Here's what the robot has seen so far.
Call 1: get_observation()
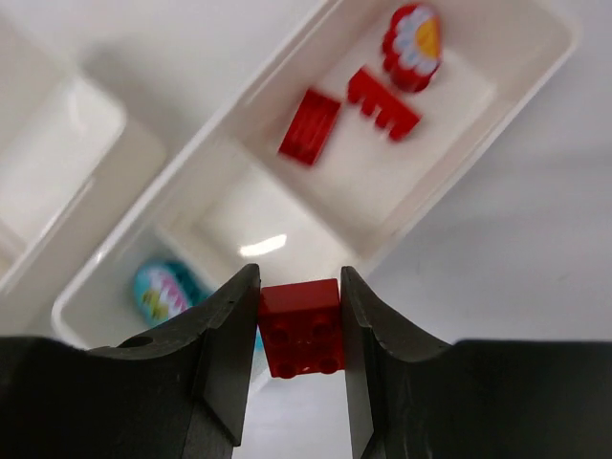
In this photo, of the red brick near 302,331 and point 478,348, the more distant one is the red brick near 302,331.
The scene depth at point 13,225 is 0.35 meters.
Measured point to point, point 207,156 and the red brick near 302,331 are 0.17 meters apart.
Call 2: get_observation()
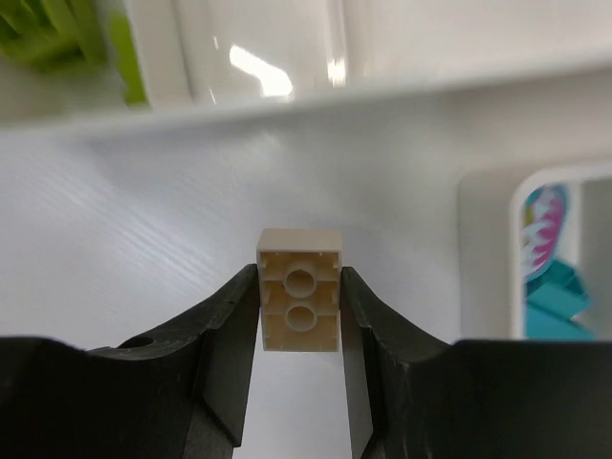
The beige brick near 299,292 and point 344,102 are 0.12 meters apart.
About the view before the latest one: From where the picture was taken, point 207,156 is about 0.26 meters away.
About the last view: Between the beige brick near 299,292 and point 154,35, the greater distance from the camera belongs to point 154,35.
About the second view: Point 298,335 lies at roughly 0.15 meters from the camera.
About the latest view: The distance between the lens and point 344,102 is 0.22 meters.
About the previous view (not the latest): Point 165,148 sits 0.34 meters from the camera.
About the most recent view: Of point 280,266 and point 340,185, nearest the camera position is point 280,266.
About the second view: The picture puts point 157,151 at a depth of 0.22 meters.
